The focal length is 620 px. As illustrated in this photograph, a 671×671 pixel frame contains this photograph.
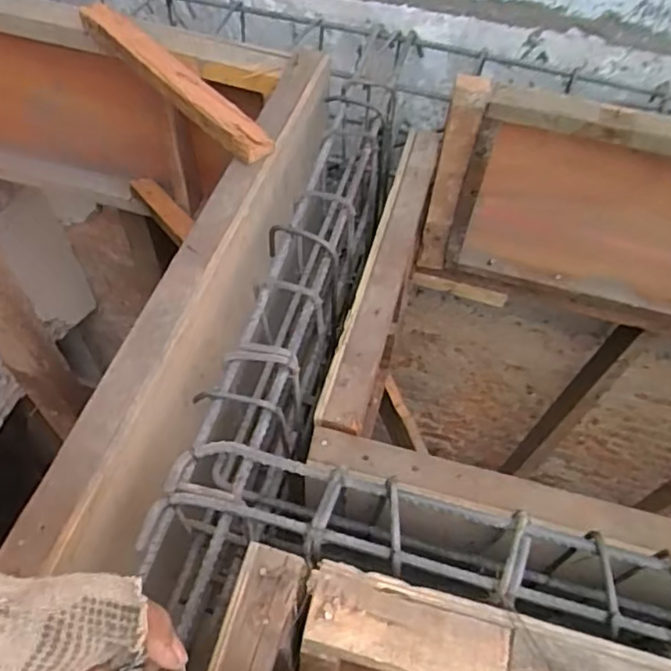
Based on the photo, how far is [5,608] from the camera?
12.96 inches

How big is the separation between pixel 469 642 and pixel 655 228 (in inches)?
31.14

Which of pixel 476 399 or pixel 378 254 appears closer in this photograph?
pixel 378 254

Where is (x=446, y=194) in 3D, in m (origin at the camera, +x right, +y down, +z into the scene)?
(0.198, -0.250, 1.099)

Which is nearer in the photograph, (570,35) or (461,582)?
(461,582)

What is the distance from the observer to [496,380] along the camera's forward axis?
6.292ft

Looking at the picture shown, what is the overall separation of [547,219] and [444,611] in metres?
0.778

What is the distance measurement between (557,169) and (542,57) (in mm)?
216

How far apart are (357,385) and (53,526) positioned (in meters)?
0.361

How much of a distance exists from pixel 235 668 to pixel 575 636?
0.914 feet

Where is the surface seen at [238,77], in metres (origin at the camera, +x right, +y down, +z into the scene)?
(-0.154, -0.407, 0.980)

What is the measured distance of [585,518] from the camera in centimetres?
65.6

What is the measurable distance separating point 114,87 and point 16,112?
0.337 meters

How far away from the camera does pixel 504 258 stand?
47.11 inches

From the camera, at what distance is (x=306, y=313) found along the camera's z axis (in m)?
0.755

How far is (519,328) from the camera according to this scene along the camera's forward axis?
169.2cm

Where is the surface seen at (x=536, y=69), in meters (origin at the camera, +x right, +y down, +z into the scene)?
(0.346, -0.459, 1.067)

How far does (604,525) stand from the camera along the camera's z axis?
2.131 ft

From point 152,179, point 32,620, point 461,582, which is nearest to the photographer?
point 32,620

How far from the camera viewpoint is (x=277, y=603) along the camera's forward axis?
514mm

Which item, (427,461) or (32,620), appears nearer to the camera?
(32,620)

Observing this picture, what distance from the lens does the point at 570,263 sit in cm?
115.9

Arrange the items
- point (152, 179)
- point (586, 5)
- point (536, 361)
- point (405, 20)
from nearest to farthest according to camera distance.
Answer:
1. point (586, 5)
2. point (405, 20)
3. point (152, 179)
4. point (536, 361)
